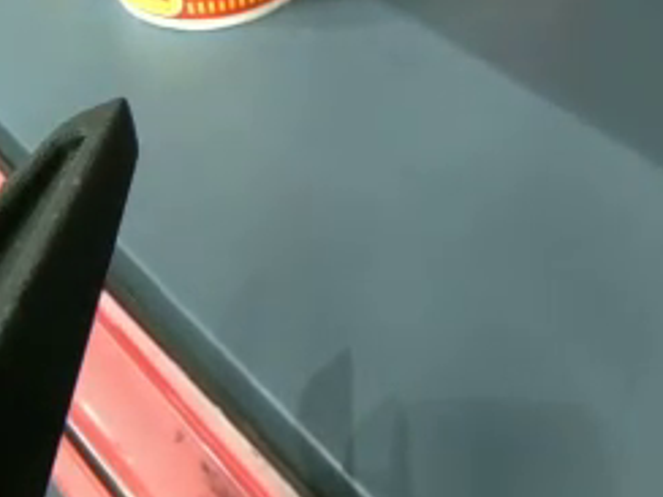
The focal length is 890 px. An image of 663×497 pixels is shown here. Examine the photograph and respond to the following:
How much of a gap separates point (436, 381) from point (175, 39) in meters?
0.158

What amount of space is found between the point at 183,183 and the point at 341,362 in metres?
0.076

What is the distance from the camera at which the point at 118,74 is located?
288mm

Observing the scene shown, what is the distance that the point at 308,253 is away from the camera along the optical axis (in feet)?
0.759

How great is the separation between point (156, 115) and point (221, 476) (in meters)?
0.115

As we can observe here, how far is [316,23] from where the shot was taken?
11.70 inches

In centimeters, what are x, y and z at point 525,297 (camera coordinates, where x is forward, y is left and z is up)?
(21.5, -4.8, -1.2)

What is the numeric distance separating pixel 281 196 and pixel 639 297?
3.86 inches

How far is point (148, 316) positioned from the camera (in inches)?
8.98

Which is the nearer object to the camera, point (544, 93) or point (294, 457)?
point (294, 457)

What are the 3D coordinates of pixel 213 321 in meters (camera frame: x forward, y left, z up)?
(0.220, 0.028, -0.017)

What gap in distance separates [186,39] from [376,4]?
6.5cm

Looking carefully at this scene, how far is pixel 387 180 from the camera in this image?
0.245m

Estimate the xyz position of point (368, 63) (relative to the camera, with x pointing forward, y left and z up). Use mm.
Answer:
(280, -12, 59)

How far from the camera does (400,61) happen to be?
0.279 m

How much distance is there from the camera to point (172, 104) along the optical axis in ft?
0.904

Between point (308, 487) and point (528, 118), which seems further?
point (528, 118)

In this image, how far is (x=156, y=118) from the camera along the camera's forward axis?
0.271 metres

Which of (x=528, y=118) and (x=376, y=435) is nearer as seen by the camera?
(x=376, y=435)

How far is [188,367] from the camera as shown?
0.701 feet

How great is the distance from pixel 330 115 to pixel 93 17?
0.103 meters
